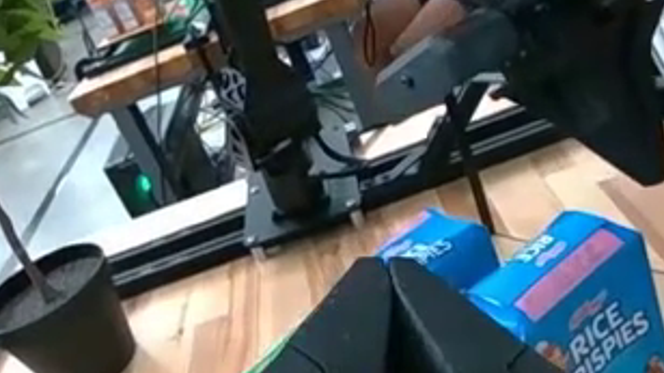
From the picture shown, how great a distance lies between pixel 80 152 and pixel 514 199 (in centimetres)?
368.2

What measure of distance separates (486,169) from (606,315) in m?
0.412

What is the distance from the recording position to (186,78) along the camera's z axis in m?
1.687

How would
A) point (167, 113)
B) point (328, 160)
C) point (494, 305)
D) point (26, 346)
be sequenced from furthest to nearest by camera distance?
1. point (167, 113)
2. point (328, 160)
3. point (26, 346)
4. point (494, 305)

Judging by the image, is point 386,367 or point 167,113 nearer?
point 386,367

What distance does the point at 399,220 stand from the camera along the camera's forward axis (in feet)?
2.248

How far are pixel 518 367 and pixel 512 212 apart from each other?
57.5 centimetres

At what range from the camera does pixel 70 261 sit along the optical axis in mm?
662

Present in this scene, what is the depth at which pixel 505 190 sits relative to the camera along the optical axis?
66.1 centimetres

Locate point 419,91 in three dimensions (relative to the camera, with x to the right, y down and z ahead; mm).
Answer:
(33, -36, 266)

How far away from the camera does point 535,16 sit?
0.279 m

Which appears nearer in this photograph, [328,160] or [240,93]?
[240,93]

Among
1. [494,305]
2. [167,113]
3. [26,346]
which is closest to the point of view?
[494,305]

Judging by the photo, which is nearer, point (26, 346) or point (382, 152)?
point (26, 346)

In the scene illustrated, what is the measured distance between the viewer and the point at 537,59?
0.936 ft

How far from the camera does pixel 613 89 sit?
29.7 centimetres

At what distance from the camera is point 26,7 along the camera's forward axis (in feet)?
1.703

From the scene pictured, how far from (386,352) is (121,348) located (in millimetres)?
608

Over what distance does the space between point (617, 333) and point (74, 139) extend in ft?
14.536

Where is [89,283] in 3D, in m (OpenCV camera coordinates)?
(-0.209, 0.084, 0.602)

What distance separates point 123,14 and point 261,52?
1.381 m

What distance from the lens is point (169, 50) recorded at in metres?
1.724

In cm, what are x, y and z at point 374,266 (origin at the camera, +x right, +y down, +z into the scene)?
(0.6, 1.2, 10.2)
